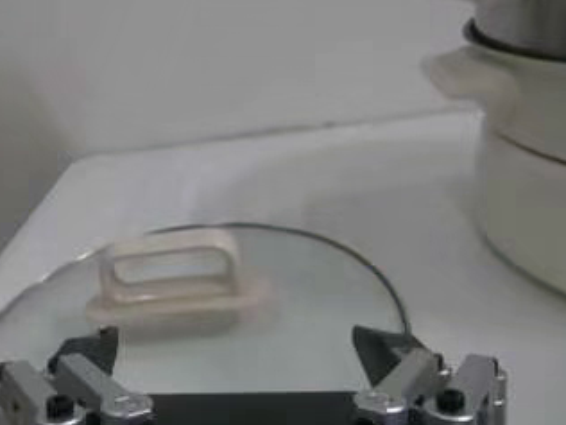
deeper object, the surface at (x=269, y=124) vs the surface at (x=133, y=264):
The surface at (x=269, y=124).
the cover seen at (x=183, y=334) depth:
376 millimeters.
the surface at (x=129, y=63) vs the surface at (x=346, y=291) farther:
The surface at (x=129, y=63).
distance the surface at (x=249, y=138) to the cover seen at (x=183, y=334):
373 millimeters.
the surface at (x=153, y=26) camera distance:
662 millimeters.
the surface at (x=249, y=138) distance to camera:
709 millimeters.
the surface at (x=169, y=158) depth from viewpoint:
679 millimeters.
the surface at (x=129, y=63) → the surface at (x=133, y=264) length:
381 millimeters.
